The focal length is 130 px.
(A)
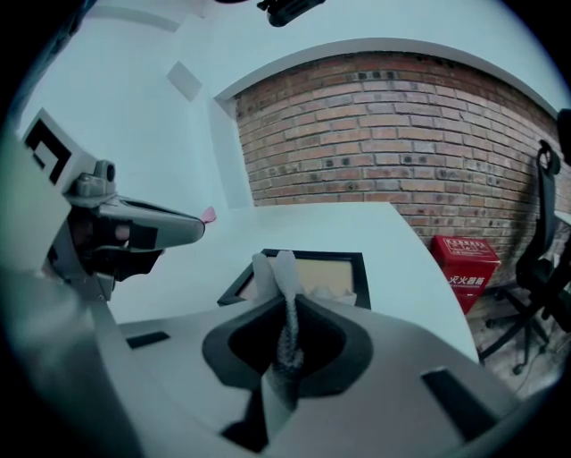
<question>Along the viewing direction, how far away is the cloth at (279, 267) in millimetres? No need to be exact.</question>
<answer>roughly 119 millimeters</answer>
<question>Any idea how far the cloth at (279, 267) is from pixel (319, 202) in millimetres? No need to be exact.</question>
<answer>roughly 630 millimeters</answer>
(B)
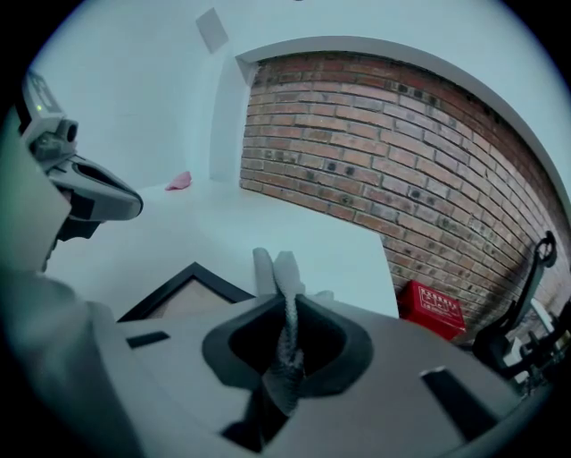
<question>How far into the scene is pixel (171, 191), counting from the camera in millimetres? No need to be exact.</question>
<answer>roughly 371 millimeters</answer>
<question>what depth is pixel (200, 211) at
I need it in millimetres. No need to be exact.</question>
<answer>roughly 278 millimeters</answer>
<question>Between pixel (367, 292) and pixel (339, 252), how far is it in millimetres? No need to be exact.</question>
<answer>roughly 87 millimeters</answer>
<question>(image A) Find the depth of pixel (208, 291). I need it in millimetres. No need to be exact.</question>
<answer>roughly 164 millimeters</answer>
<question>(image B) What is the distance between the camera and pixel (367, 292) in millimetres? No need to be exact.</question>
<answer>roughly 157 millimeters</answer>
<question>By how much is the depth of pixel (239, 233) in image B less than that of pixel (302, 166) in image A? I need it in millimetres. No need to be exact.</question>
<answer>430 millimeters</answer>
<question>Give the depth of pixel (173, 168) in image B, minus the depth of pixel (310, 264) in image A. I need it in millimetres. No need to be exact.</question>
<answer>340 millimeters</answer>
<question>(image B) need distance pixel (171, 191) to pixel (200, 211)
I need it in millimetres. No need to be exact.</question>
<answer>roughly 247 millimeters</answer>
